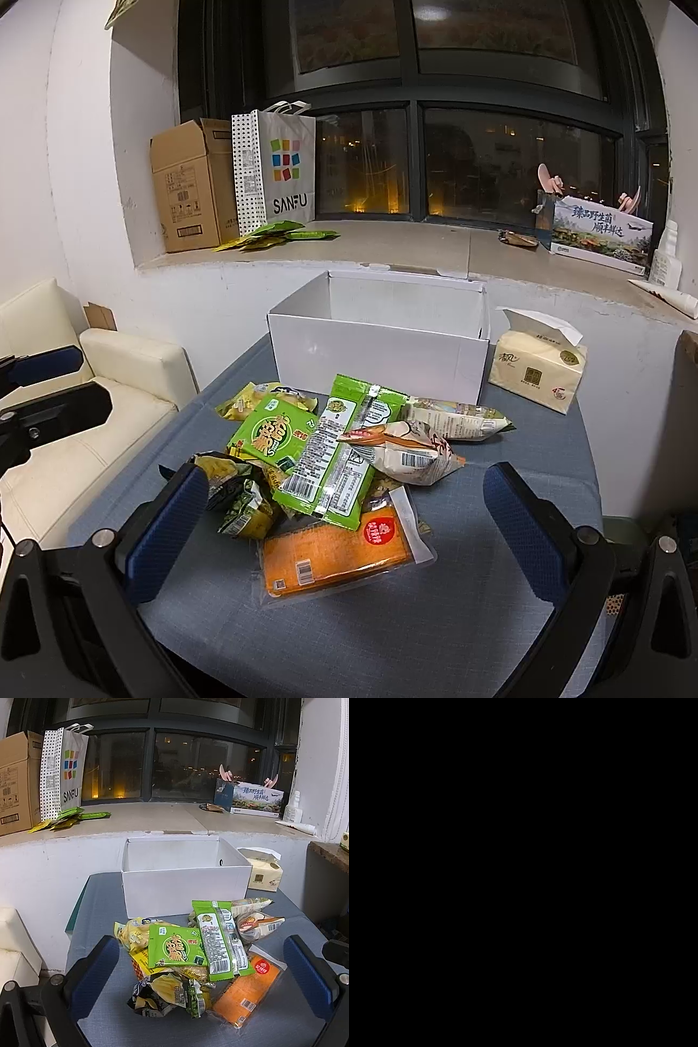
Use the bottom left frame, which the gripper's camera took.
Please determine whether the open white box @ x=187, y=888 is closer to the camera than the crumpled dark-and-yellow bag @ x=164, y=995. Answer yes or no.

no

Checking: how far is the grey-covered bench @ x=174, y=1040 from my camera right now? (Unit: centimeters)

20.5 cm

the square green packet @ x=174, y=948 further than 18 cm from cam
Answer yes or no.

yes

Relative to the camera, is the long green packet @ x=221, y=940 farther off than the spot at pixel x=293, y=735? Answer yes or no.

no

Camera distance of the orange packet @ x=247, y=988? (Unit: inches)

10.1 in

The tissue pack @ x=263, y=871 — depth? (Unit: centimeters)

51.7 cm

